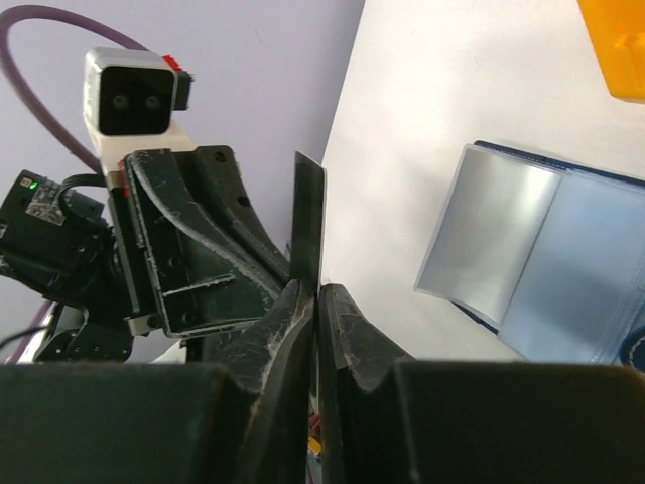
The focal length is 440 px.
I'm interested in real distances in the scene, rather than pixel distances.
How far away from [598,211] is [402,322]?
0.623 ft

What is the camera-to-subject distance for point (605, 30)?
161 millimetres

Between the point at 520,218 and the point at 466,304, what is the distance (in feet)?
0.203

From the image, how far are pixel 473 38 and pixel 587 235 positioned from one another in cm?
19.9

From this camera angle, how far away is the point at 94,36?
54.9 centimetres

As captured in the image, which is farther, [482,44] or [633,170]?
[482,44]

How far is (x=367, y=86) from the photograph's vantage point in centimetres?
51.7

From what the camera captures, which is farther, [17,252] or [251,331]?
[17,252]

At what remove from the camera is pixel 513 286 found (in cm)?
24.8

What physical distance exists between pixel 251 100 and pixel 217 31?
98 mm

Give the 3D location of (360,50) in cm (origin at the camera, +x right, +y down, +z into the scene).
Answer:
(4.9, -24.6, 55.7)

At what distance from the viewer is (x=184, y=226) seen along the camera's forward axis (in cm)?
21.4

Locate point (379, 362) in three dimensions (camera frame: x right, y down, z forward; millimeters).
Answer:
(10, 22, 80)

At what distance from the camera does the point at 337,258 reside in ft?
1.693

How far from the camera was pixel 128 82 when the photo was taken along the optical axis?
0.228 m

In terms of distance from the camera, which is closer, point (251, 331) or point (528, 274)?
point (251, 331)

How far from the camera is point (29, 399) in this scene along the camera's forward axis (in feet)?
0.104

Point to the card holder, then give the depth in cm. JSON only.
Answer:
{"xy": [587, 261], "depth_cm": 19.8}
